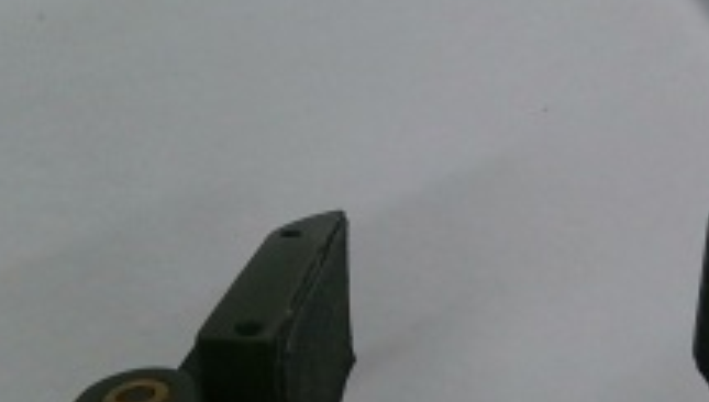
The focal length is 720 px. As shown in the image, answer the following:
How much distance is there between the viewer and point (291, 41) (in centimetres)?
17.8

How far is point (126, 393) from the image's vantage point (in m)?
0.072

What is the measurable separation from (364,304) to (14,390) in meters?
0.069

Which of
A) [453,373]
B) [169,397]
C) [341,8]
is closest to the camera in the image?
[169,397]

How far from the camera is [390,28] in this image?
18.2 centimetres

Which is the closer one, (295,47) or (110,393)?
(110,393)

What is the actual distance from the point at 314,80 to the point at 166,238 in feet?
0.165

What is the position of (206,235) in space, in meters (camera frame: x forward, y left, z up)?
(0.158, 0.031, -0.008)

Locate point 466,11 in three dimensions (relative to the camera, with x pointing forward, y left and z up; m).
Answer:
(0.186, -0.029, 0.049)

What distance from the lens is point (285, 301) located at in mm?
82

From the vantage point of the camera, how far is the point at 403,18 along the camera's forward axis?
184mm

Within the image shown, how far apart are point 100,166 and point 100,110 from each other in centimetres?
1.3

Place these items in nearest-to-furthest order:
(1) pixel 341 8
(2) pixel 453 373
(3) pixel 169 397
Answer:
(3) pixel 169 397 < (2) pixel 453 373 < (1) pixel 341 8

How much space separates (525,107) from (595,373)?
2.66 inches

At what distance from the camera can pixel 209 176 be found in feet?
0.535

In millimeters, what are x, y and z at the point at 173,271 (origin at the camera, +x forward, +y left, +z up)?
(154, 37, -15)

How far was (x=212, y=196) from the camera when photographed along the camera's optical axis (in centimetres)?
16.1

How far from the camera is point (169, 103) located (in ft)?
0.555

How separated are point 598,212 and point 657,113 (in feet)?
0.115

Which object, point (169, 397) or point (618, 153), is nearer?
point (169, 397)

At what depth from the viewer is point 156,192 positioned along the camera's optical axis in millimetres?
161

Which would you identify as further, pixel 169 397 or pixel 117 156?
pixel 117 156

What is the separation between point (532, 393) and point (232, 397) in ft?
0.303
